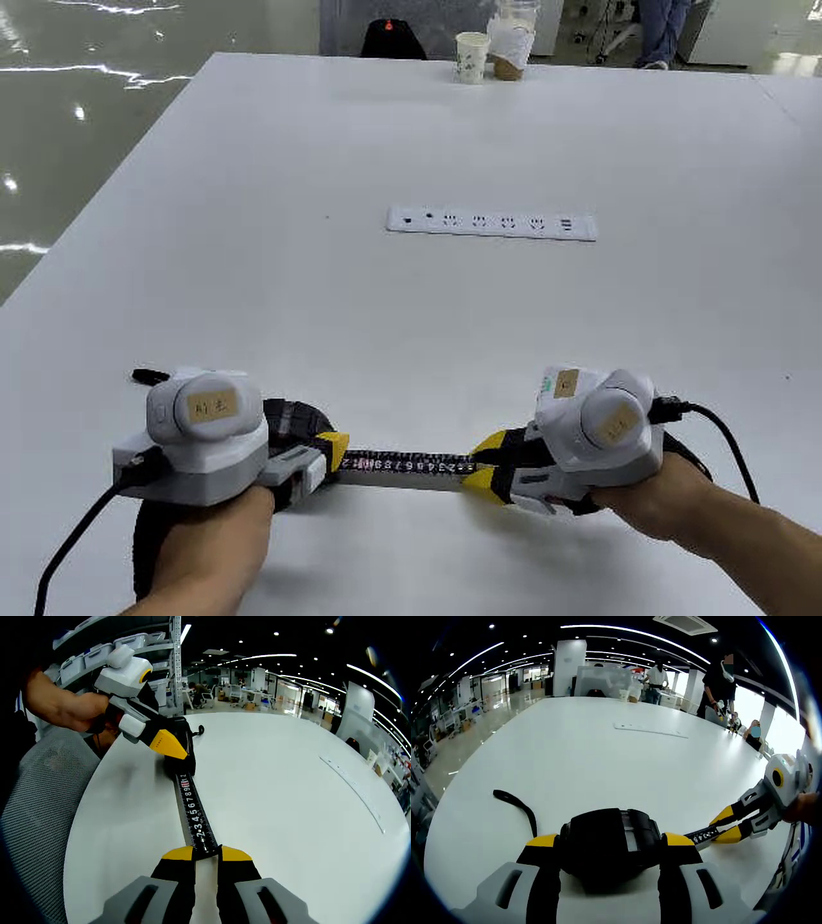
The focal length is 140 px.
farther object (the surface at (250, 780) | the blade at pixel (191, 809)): The surface at (250, 780).
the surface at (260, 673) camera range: 406.1 cm.
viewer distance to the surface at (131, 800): 18.1 cm.
